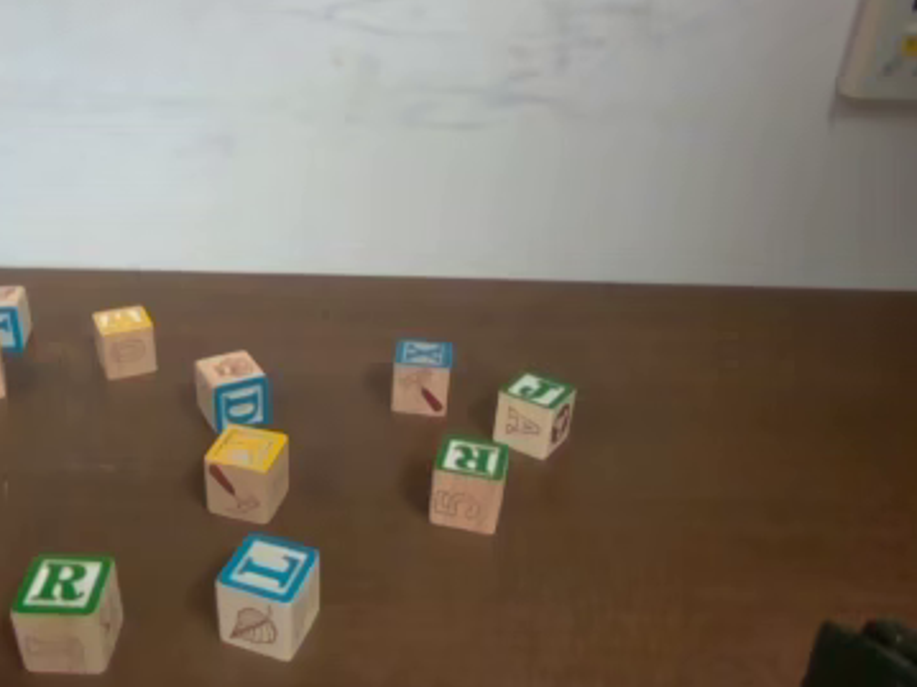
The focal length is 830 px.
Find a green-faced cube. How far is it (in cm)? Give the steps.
Position in the image: (70, 603)
Opposite edges: (66, 555), (66, 672)
Size in the image = 672 - 555 = 117 px
Real size ≈ 4.3 cm
Distance = focal length · real size / size in the image = 830 · 4.3 / 117 = 30.5 cm
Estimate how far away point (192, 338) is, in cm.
55.1
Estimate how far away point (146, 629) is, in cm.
33.1
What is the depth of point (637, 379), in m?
0.517
